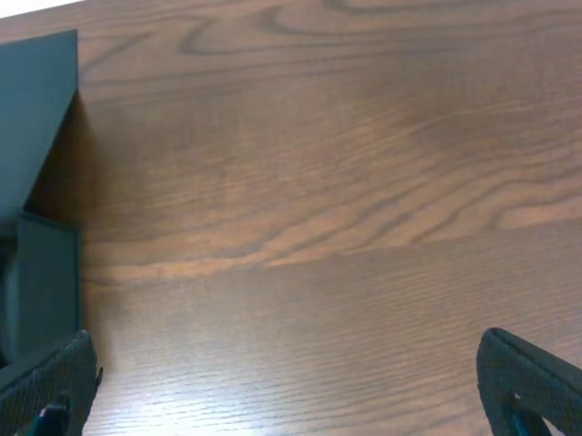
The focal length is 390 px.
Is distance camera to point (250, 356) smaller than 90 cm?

Yep

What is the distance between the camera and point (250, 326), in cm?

36.8 cm

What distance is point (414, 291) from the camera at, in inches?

14.3 in

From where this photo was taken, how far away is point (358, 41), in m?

0.421 m

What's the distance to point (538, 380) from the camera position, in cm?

7.1 cm

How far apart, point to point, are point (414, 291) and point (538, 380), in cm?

30.2 cm

